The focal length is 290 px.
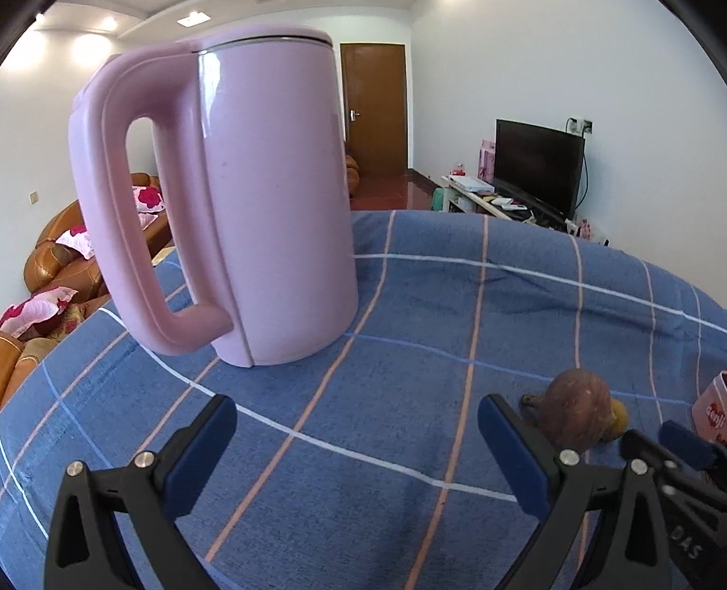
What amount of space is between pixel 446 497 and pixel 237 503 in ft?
0.345

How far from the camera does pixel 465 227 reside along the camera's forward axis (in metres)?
0.245

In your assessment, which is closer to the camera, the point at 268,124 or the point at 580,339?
the point at 268,124

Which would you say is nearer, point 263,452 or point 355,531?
point 355,531

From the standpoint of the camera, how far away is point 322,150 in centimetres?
15.2

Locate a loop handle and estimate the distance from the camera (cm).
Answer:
(188,202), 12.7 cm

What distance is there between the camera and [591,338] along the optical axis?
184mm

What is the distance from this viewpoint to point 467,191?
1.798 m

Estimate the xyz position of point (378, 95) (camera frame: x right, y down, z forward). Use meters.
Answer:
(0.223, -2.792, 3.352)

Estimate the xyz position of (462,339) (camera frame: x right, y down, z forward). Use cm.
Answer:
(7.4, 3.2, 20.6)

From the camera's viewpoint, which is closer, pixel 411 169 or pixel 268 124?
pixel 268 124

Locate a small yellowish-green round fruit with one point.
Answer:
[618,416]

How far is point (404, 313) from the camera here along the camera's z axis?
234 millimetres

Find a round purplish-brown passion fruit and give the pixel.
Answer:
(574, 416)

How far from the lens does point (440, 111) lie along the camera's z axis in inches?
105.70

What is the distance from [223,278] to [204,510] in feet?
0.426

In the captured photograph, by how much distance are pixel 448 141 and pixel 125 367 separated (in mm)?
3204

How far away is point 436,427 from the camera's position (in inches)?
5.83

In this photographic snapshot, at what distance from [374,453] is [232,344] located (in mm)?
115

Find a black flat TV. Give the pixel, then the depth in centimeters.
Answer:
(539, 163), 128.8 centimeters

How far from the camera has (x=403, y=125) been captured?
3.640 meters

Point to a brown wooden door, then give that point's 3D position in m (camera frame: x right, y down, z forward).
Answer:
(375, 108), at (0.176, -2.614, 3.460)
